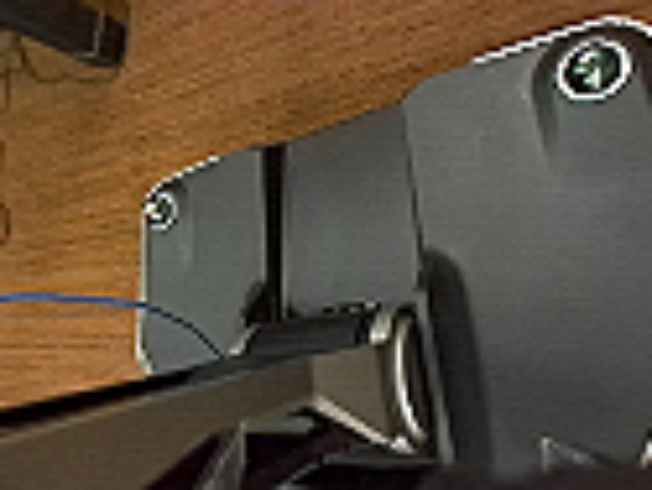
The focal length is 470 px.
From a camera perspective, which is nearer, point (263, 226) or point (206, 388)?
point (206, 388)

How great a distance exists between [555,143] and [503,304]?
0.152 meters

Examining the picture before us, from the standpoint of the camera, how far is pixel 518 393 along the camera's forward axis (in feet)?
1.313

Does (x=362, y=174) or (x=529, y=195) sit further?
(x=362, y=174)

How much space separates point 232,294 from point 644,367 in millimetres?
422

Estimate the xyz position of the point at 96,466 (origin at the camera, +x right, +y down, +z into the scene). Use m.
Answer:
(-0.085, 0.082, 0.174)

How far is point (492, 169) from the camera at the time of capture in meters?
0.446

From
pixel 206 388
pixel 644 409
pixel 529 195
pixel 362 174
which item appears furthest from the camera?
pixel 362 174

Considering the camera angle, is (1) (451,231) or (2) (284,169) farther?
(2) (284,169)

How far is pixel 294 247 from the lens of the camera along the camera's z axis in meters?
0.588

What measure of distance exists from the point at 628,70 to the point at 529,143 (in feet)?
0.305

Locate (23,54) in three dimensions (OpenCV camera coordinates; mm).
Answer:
(-682, -431, 1055)

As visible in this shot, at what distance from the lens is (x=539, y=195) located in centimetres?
42.3

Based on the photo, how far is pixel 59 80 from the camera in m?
1.004

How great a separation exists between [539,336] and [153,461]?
0.329m

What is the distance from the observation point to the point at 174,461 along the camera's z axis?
0.647 feet

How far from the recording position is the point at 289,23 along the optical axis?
2.473 ft

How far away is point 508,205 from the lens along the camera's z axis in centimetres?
43.4

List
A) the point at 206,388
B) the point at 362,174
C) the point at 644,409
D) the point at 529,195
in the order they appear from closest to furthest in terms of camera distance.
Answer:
the point at 206,388 → the point at 644,409 → the point at 529,195 → the point at 362,174

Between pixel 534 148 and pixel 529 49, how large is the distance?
0.098 meters

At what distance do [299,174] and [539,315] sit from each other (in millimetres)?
339

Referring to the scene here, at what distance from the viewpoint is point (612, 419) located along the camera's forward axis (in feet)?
1.207

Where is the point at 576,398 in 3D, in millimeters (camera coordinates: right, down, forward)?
(203, 125, 383)
